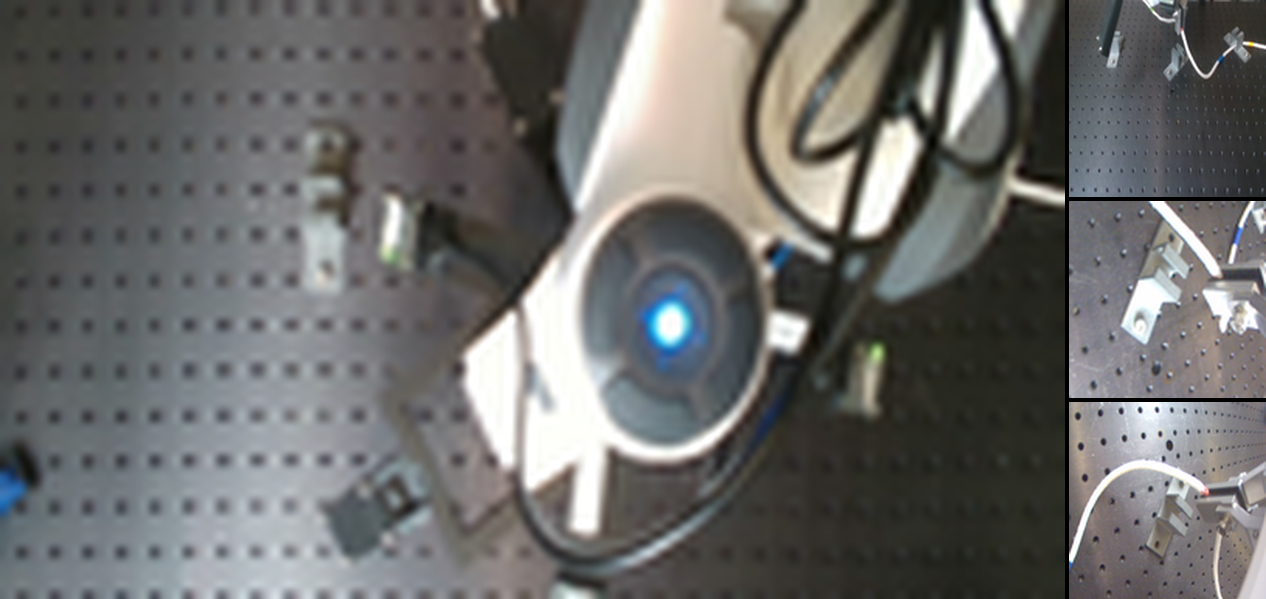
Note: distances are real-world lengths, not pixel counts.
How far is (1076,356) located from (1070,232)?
0.242 feet

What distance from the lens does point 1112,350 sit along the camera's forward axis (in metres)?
0.175

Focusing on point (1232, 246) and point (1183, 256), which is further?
point (1232, 246)

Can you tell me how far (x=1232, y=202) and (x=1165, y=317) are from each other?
15.9 centimetres

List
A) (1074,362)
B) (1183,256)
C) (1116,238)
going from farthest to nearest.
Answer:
1. (1183,256)
2. (1116,238)
3. (1074,362)

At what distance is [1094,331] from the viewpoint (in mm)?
166

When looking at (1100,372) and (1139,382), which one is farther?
(1139,382)

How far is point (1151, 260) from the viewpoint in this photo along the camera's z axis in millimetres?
193

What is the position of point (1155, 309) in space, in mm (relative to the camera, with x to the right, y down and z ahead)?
(-11, 7, 196)

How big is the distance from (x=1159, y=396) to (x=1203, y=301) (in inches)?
3.65

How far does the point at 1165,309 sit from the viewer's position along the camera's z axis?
20.6cm

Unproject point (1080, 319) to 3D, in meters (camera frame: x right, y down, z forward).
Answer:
(-0.069, 0.012, 0.159)

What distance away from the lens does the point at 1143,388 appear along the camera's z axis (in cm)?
19.2

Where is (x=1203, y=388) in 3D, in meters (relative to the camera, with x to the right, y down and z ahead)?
(0.042, 0.078, 0.238)

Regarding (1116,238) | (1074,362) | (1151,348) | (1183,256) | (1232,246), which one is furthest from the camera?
(1232,246)

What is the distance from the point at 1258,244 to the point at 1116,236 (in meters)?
0.231

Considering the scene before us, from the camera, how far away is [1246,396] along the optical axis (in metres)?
0.291

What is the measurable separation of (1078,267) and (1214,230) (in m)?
0.165

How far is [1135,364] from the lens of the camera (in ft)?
0.615

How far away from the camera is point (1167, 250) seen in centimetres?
17.4

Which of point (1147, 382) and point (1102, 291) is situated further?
point (1147, 382)

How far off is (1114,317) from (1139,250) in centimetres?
5.0

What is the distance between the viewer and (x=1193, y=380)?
0.750 feet
